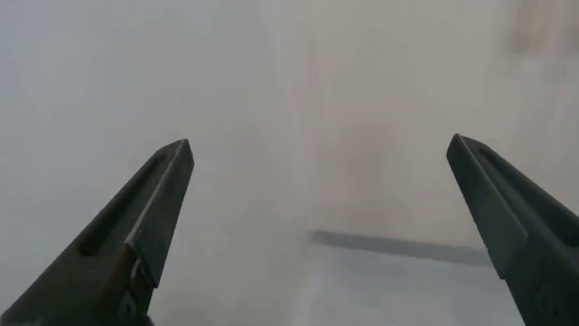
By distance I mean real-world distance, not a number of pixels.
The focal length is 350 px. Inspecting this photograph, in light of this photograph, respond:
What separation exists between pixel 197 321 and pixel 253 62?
16.08 inches

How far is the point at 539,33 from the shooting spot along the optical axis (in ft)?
1.69

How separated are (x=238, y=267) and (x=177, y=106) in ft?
0.95

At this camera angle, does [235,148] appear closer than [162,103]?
No

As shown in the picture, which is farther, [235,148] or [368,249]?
[368,249]

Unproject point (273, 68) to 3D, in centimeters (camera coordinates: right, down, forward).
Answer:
(-2.8, -17.3, 63.5)

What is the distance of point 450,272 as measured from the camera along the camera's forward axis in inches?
33.58

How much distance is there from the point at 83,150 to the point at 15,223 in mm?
83

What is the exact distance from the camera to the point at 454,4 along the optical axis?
0.53 metres

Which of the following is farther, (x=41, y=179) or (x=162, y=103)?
(x=162, y=103)

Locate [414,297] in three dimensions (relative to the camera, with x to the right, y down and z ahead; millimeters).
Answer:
(300, 323, 819)

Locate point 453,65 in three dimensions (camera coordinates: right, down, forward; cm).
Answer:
(27.7, -16.5, 57.4)

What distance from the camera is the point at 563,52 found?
1.708 ft

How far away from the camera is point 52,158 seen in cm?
31.6

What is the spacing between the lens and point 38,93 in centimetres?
30.1

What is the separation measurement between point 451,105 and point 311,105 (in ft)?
0.85

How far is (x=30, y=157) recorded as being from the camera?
0.30 meters

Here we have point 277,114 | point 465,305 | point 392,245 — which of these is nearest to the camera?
point 277,114

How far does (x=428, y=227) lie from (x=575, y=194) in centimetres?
28.1

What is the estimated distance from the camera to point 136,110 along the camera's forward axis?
1.258 ft

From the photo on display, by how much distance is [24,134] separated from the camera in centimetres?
29.5

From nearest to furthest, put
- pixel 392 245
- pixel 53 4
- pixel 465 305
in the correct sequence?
1. pixel 53 4
2. pixel 465 305
3. pixel 392 245

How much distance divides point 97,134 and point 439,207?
0.66 metres
